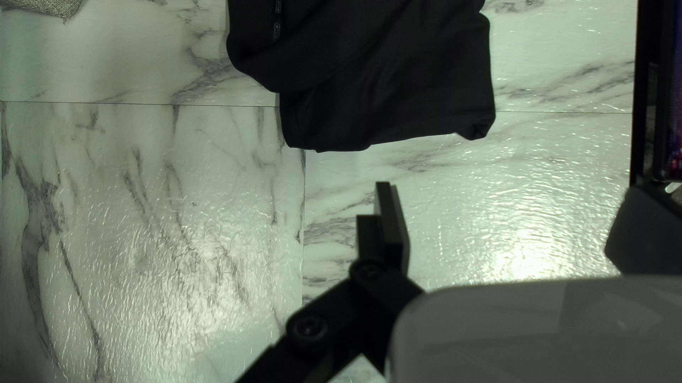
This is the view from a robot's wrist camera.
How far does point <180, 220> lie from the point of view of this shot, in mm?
About 381 mm
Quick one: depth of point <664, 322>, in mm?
About 68 mm
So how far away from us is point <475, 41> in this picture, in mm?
About 354 mm
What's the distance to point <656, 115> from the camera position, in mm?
About 355 mm
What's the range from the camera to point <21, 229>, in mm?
About 386 mm
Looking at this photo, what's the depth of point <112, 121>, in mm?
About 380 mm
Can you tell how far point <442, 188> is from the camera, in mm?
About 373 mm
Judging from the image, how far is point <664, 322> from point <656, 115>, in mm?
About 385 mm
